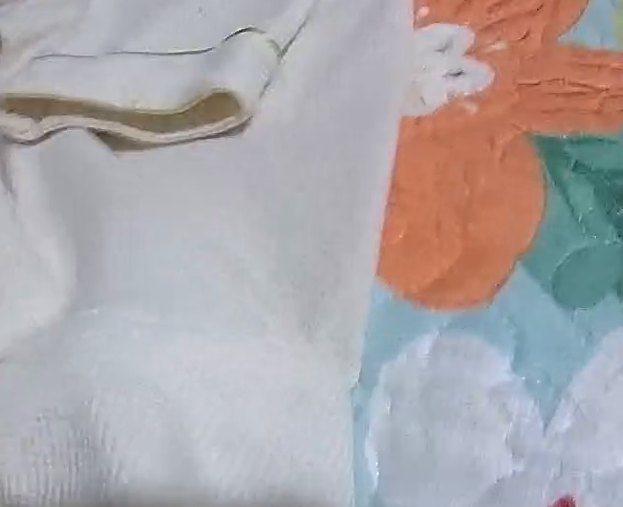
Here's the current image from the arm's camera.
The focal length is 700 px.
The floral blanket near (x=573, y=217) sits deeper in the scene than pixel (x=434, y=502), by 41 millimeters.
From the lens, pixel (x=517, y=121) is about 209 millimeters away.
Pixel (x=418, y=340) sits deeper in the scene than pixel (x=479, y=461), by 25 millimeters.
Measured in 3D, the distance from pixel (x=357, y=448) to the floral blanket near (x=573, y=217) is 84 millimeters.
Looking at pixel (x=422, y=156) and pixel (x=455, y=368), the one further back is pixel (x=422, y=156).
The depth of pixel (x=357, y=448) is 152 millimeters.
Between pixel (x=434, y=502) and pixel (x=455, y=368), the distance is 33 millimeters.
